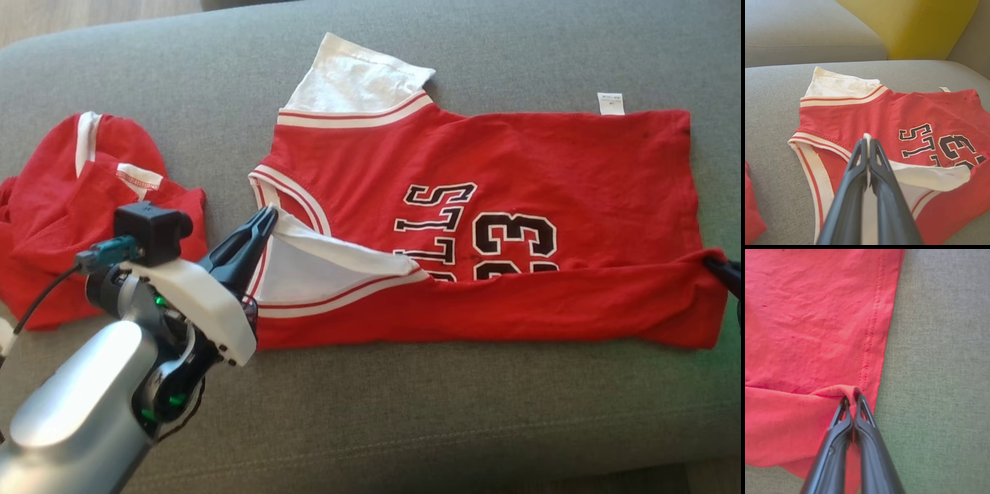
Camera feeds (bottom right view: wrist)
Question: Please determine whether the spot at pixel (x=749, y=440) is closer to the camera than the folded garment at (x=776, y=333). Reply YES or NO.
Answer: YES.

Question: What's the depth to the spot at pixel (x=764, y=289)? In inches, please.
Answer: Approx. 6.2 inches.

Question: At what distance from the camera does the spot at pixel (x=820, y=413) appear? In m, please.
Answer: Approx. 0.121 metres.

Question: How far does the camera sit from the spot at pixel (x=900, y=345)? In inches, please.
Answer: Approx. 5.9 inches.

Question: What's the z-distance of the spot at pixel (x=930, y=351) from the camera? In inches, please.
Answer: Approx. 5.8 inches.

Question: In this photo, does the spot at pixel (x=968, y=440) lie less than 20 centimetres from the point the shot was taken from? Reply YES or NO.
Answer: YES.

